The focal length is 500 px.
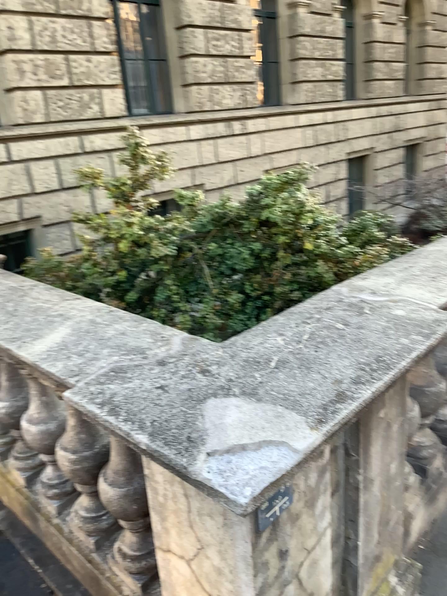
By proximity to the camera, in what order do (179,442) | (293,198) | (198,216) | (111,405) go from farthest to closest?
1. (198,216)
2. (293,198)
3. (111,405)
4. (179,442)

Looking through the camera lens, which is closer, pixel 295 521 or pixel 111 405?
pixel 111 405

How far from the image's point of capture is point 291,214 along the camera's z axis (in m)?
2.67

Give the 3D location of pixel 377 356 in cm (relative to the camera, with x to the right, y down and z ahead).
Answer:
(36, 15, 114)

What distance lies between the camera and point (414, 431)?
1969 mm

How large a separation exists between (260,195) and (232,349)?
1708 mm

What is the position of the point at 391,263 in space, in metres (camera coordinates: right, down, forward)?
(0.63, -0.11, 1.85)

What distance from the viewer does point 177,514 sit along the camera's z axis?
3.81 ft

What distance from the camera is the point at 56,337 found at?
1370 millimetres

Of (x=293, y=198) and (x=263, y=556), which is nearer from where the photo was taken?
(x=263, y=556)

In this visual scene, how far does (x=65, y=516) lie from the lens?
6.28ft

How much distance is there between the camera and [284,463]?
2.76 ft

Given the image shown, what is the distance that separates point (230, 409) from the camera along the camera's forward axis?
949mm

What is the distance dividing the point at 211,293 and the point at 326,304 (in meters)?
1.43

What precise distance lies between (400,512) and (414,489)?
0.24m

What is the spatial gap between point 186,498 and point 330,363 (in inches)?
17.2

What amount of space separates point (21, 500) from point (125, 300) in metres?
1.11

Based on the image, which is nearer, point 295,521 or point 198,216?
point 295,521

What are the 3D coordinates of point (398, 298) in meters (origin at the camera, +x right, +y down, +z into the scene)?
(0.52, 0.02, 1.46)

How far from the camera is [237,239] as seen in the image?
3.00 m

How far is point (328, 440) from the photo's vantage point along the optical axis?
1.05m

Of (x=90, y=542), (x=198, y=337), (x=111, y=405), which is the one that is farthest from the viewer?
(x=90, y=542)

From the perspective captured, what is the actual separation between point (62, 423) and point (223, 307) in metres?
1.21
